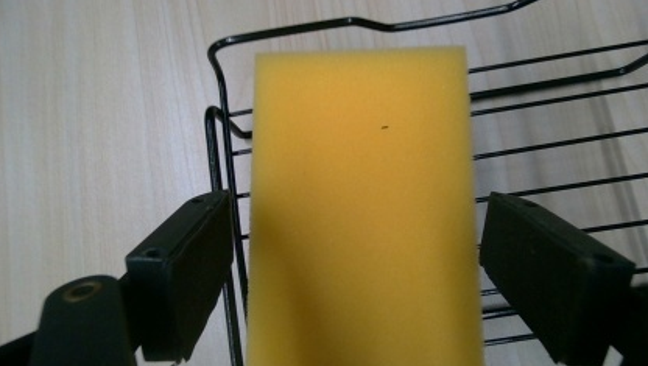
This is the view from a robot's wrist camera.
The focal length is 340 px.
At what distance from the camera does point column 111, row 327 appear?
50 mm.
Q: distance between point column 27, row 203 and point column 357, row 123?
190 mm.
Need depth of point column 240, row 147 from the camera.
178 mm.
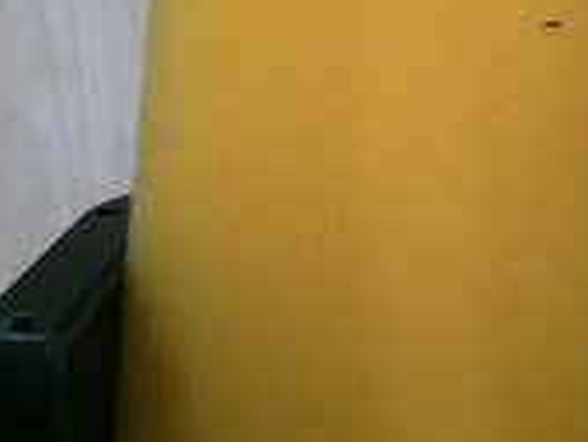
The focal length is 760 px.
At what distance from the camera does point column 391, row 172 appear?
64 mm.
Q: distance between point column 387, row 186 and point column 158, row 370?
25 mm.
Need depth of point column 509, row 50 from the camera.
64 mm.
